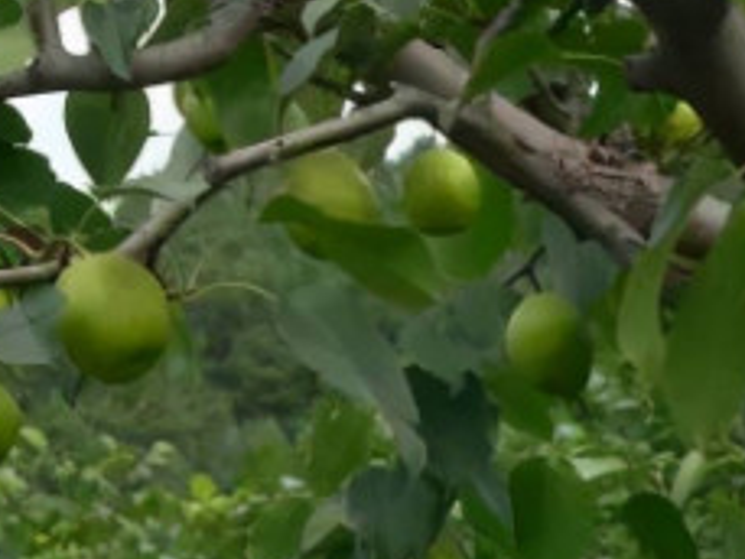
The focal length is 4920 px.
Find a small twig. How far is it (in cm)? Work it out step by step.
Pixel: (271, 157)
Opposite edges: (121, 242), (421, 92)
Apparent span = √((421 − 121)² + (242 − 92)²) = 335 px
True span ≈ 17.7 cm
Distance = focal length × true span / apparent span = 4920 × 17.7 / 335 = 260.0 cm
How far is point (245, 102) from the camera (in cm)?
286.0
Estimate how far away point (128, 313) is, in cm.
249.6
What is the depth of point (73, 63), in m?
2.755
